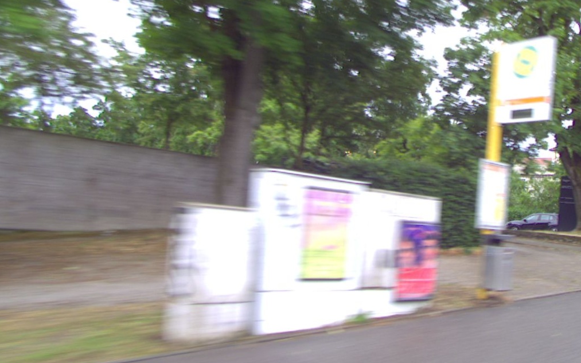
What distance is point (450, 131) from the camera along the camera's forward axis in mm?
13571

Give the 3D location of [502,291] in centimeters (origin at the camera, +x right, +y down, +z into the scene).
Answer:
(300, 149, 768)

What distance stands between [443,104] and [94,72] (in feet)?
28.8

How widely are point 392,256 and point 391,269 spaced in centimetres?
14

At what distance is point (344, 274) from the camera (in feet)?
19.1

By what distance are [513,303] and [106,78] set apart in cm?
1412

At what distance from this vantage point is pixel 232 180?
1120cm

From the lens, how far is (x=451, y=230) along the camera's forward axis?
12.6 metres

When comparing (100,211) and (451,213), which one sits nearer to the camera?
(100,211)

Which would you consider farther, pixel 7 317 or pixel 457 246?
pixel 457 246

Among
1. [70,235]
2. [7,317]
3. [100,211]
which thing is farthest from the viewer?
[100,211]

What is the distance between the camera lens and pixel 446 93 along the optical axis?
14.1m

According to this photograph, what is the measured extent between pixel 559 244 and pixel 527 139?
3327 mm

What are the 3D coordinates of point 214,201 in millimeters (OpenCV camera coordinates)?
(-653, 176, 5176)

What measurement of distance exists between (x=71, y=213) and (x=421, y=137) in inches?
513

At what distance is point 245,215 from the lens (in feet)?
17.2

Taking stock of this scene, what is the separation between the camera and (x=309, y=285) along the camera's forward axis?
562 centimetres

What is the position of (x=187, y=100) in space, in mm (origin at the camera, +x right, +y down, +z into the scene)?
(-4257, -3285, 25056)

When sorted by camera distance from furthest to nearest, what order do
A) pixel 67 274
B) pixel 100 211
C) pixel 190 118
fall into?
1. pixel 190 118
2. pixel 100 211
3. pixel 67 274

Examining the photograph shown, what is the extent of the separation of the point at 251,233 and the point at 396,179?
272 inches

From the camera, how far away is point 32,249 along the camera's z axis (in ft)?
31.5

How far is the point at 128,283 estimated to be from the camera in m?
7.67
